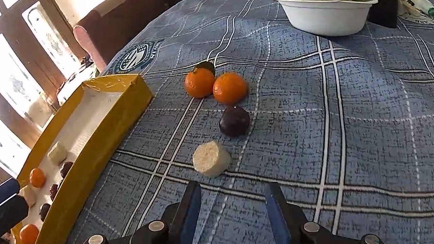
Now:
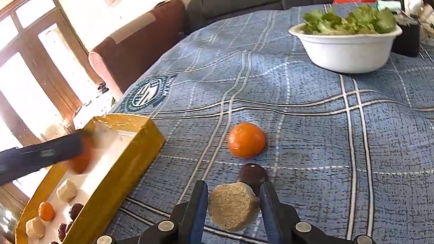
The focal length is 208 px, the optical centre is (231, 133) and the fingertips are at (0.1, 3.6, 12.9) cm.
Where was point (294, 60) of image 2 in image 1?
[275, 23]
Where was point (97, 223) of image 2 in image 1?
[87, 177]
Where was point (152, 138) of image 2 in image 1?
[141, 94]
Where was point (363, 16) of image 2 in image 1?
out of view
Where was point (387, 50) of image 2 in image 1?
[363, 17]
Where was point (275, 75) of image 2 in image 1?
[257, 36]
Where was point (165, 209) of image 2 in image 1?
[154, 154]
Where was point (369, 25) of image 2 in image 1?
out of view
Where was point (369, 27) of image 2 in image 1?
out of view
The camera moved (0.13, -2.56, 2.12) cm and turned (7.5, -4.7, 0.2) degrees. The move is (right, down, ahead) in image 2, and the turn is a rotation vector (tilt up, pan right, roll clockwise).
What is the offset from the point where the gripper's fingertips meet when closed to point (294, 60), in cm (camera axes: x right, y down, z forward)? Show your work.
Match in image 1: (275, 23)
Lens distortion: too large to triangulate
Depth: about 25.8 cm
Right of the camera: about 8.4 cm
Down from the camera: about -9.8 cm
Offset = (right, down, depth) - fingertips = (8.4, -9.8, 25.8) - (0.1, 3.6, 12.9) = (8.3, -13.4, 12.9) cm
If I closed now, would that point be between the fingertips? no
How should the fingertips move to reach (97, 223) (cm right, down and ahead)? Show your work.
Match in image 1: (87, 177)
Lens distortion: too large to triangulate
Depth: about 18.3 cm
Right of the camera: about -15.3 cm
Down from the camera: about 10.3 cm
Offset = (right, down, depth) - fingertips = (-15.3, 10.3, 18.3) - (0.1, 3.6, 12.9) = (-15.4, 6.7, 5.4) cm
If I closed now, would that point be between the fingertips? no
